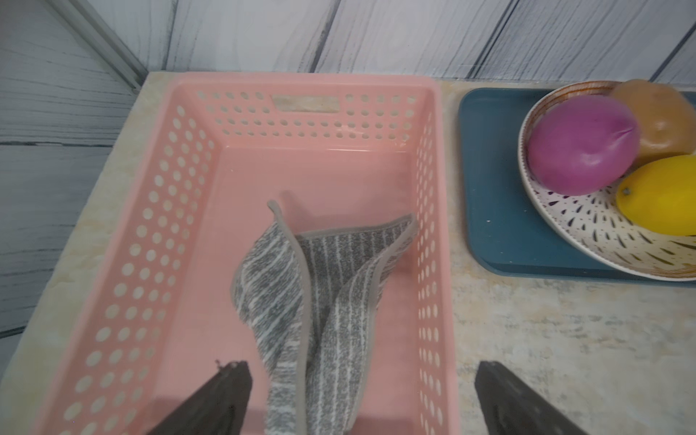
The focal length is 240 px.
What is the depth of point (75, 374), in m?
0.160
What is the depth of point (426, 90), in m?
0.219
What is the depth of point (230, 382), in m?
0.079
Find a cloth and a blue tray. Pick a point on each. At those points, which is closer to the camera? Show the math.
Cloth: at (308, 283), depth ~ 19.7 cm
Blue tray: at (516, 245), depth ~ 24.4 cm
Comparison: 19.7 < 24.4
Closer: cloth
